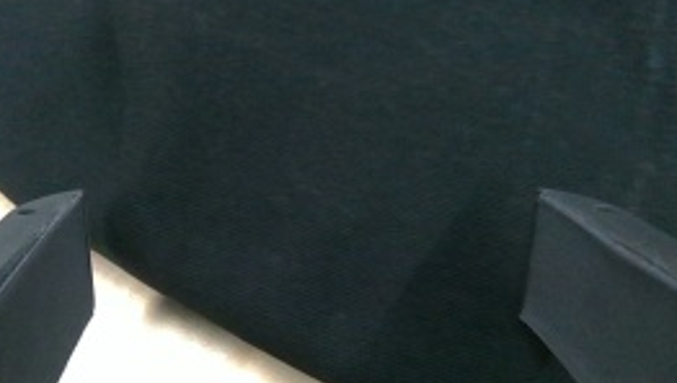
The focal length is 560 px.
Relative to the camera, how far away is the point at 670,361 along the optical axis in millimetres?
75

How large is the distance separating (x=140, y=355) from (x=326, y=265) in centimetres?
4.7

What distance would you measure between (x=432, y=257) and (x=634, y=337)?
52mm

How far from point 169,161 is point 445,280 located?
6.9 cm

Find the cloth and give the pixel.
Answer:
[437, 63]

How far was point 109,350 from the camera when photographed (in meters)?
0.121

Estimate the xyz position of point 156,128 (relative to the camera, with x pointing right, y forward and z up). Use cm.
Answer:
(-4.6, 13.5, 1.6)

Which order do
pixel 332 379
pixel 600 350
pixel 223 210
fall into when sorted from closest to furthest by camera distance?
pixel 600 350 < pixel 332 379 < pixel 223 210

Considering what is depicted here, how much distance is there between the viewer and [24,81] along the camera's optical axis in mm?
140

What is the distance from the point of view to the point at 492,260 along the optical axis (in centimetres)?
12.9

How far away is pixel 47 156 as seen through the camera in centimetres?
13.1

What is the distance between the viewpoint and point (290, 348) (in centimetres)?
11.3

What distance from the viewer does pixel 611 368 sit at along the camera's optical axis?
84 mm

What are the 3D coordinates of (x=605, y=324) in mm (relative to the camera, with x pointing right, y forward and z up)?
(37, 85, -19)

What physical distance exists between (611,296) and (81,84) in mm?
130

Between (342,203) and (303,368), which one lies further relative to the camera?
(342,203)

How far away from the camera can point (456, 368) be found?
11.3 centimetres

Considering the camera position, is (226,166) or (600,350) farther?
(226,166)
